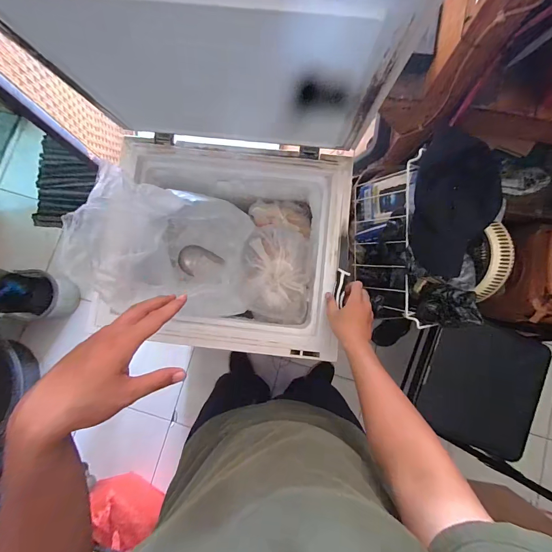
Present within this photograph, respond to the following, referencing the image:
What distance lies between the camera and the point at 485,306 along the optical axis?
1.11 metres

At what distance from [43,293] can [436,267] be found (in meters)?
1.52

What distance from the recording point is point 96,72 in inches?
20.89

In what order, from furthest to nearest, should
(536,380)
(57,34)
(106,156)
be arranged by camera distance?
(106,156), (536,380), (57,34)

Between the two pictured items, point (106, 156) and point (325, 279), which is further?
point (106, 156)

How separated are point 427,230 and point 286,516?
0.56 meters

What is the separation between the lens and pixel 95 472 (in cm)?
136.7

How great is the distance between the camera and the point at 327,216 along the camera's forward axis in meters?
0.72

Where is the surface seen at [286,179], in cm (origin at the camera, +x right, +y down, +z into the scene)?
(2.6, -23.6, 77.2)

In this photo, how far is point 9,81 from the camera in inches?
29.55

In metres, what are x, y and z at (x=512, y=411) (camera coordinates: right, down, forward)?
(0.778, 0.444, 1.034)

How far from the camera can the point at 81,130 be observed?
104.5 centimetres

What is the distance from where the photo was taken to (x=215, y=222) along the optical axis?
2.333ft

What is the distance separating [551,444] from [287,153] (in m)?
1.64

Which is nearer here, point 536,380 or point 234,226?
point 234,226

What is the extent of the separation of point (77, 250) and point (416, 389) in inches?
39.51

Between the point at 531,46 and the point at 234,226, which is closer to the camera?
the point at 531,46

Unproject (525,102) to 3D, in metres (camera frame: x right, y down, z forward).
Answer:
(0.475, -0.330, 0.598)

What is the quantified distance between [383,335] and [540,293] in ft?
2.04

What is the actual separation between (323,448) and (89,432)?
1.30m

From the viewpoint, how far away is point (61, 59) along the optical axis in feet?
1.55

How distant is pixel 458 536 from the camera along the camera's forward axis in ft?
0.89

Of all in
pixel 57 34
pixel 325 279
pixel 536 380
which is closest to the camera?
pixel 57 34
